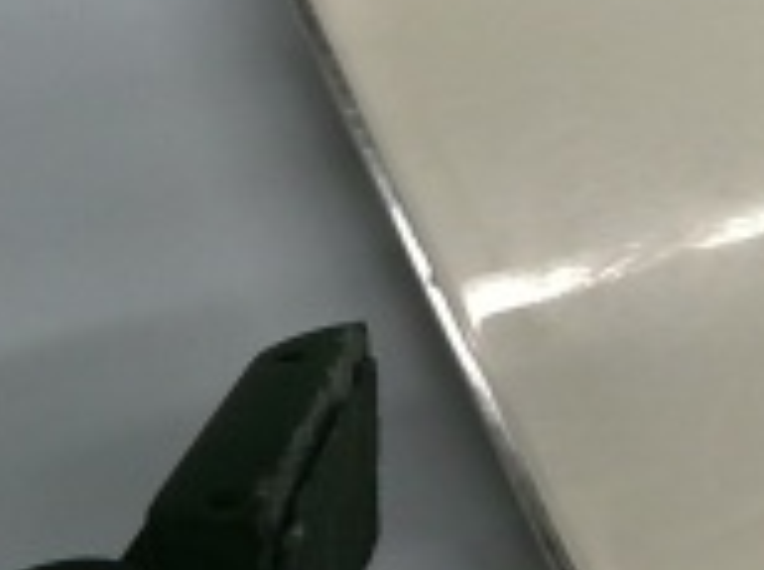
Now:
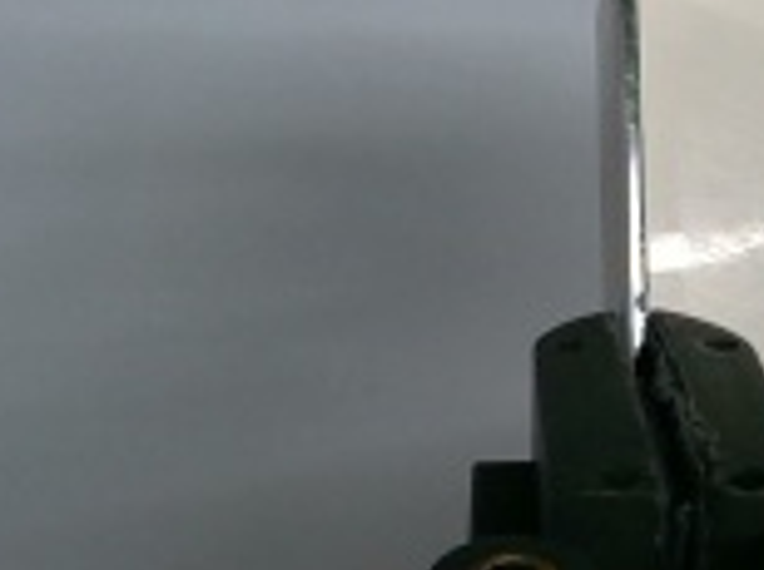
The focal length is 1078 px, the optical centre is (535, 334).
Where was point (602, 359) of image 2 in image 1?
on the gripper
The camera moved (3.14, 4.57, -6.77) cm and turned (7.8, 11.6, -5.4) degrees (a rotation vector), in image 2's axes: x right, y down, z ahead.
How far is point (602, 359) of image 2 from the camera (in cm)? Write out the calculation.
Match in image 1: it moves with the camera, so can't triangulate
Estimated depth ≈ 10.4 cm
